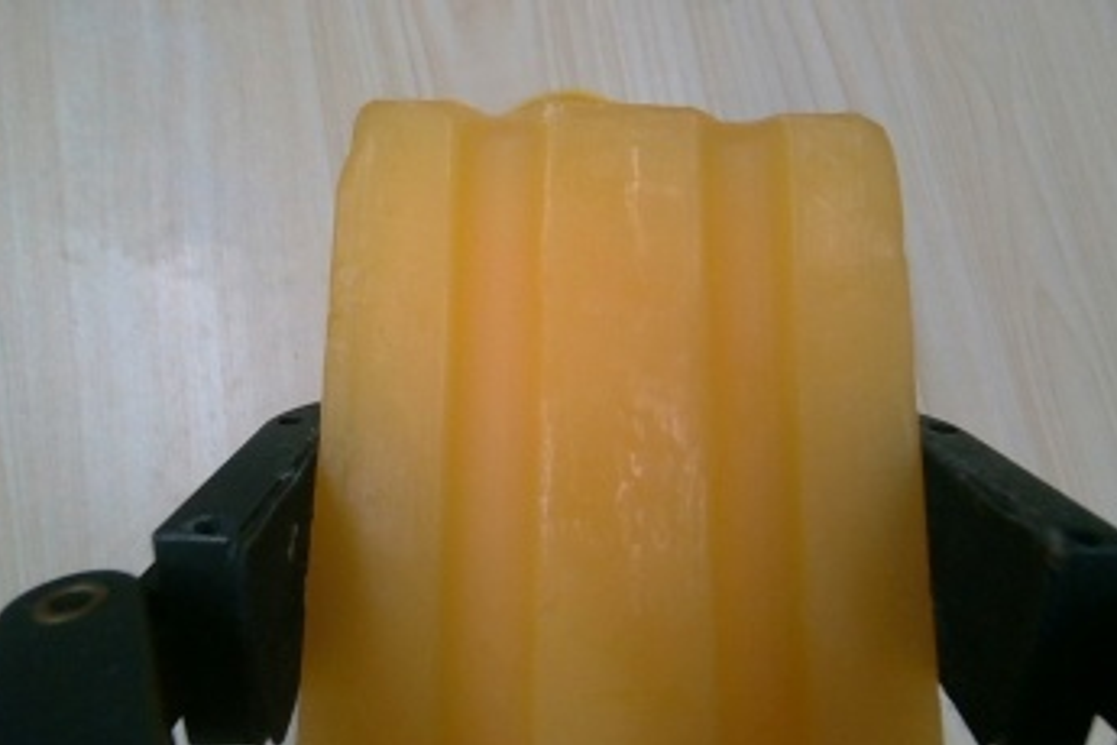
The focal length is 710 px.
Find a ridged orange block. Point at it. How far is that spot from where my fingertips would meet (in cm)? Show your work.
Where the fingertips would meet: pixel (588, 429), depth ≈ 11.2 cm
Ridged orange block: pixel (623, 594), depth ≈ 7.3 cm
Ahead = object depth − fingertip depth = 7.3 − 11.2 = -3.9 cm
Right of the fingertips ≈ 0.0 cm
Down from the fingertips ≈ 1.5 cm
Total distance = √(ahead² + right² + down²) = √((-3.9)² + 0.0² + 1.5²) = 4.2 cm
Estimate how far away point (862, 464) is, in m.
0.08
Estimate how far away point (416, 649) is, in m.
0.07
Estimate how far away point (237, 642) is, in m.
0.07
